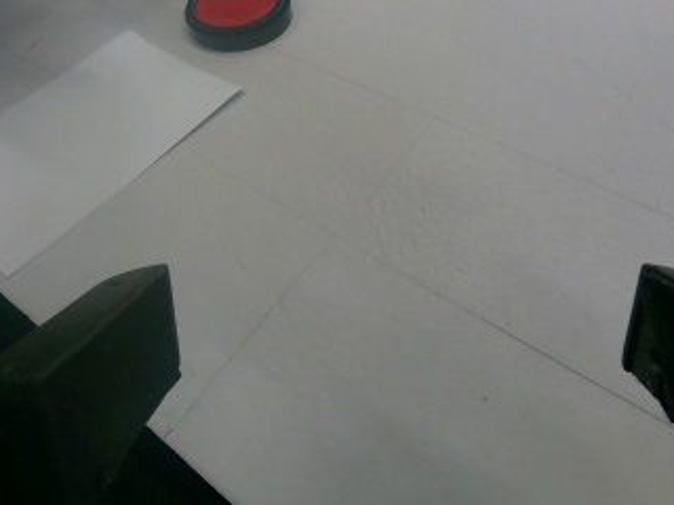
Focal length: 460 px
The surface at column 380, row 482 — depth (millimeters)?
about 157 millimeters
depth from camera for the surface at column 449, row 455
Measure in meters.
about 0.159 meters
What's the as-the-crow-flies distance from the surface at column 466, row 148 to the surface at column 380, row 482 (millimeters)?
about 162 millimeters
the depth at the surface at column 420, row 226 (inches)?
about 8.3 inches
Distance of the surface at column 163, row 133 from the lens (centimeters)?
about 25.7 centimeters
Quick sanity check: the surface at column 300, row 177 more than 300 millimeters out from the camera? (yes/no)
no
